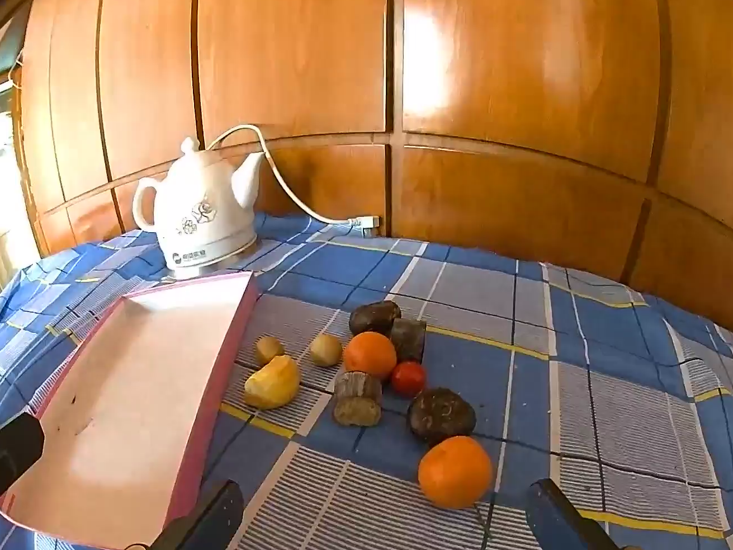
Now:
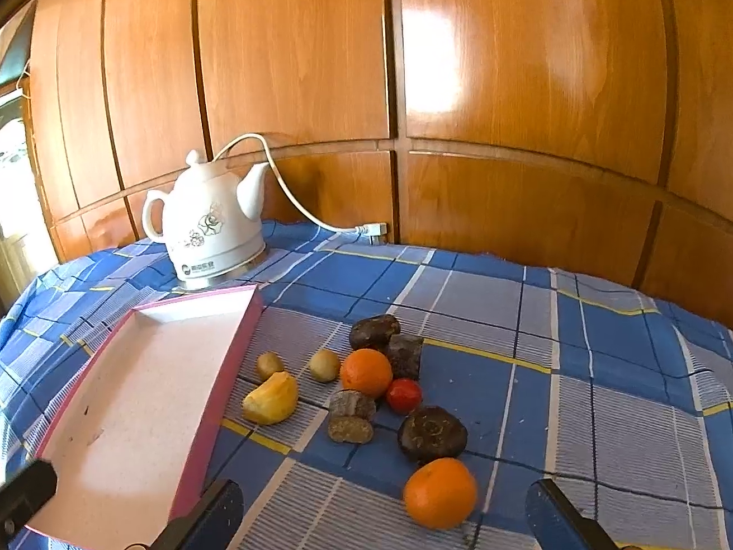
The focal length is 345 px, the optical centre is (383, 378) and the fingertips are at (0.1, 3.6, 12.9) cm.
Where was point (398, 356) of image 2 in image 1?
[402, 339]
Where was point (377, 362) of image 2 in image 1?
[381, 345]
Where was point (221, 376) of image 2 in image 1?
[219, 361]
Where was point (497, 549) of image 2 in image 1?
[512, 528]
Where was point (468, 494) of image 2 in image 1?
[482, 472]
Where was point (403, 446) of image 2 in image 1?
[412, 428]
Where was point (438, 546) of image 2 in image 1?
[453, 526]
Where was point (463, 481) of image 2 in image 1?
[477, 458]
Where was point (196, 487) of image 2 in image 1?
[196, 474]
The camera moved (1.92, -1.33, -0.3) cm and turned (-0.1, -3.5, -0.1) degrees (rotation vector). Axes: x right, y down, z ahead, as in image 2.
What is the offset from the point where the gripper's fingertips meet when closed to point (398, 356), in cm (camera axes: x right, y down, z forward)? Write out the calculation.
In image 1: (402, 339)
Lens distortion: small
Corrected for the turn = (402, 339) rotated by (0.1, 3.5, 0.1) degrees = (423, 338)
Disparity in x = 423 − 398 = 25 px
Pixels from centre = 423 − 383 = 40 px
Depth = (focal length × move right − pixels from centre × move ahead) ÷ disparity = (345 × 1.92 − 40 × (-0.3)) ÷ 25 = (662.4 − (-12)) ÷ 25 = 674.4 ÷ 25 = 27.0 cm
Right of the camera = (x − centre x) × depth ÷ focal length = (398 − 383) × 27.0 ÷ 345 = 1.2 cm
Down from the camera = (y − centre y) × depth ÷ focal length = (356 − 378) × 27.0 ÷ 345 = -1.7 cm
From the fingertips = (right, down, depth) − fingertips = (1.2, -1.7, 27.0) − (0.1, 3.6, 12.9) = (1.1, -5.3, 14.1) cm
Between the fingers? no
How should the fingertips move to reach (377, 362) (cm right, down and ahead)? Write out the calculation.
In image 1: (381, 345)
Lens distortion: small
Corrected for the turn = (381, 345) rotated by (0.1, 3.5, 0.1) degrees = (402, 344)
Disparity in x = 402 − 377 = 25 px
Pixels from centre = 402 − 383 = 19 px
Depth = (focal length × move right − pixels from centre × move ahead) ÷ disparity = (345 × 1.92 − 19 × (-0.3)) ÷ 25 = (662.4 − (-5.7)) ÷ 25 = 668.1 ÷ 25 = 26.7 cm
Right of the camera = (x − centre x) × depth ÷ focal length = (377 − 383) × 26.7 ÷ 345 = -0.5 cm
Down from the camera = (y − centre y) × depth ÷ focal length = (362 − 378) × 26.7 ÷ 345 = -1.2 cm
From the fingertips = (right, down, depth) − fingertips = (-0.5, -1.2, 26.7) − (0.1, 3.6, 12.9) = (-0.6, -4.8, 13.8) cm
Between the fingers? no
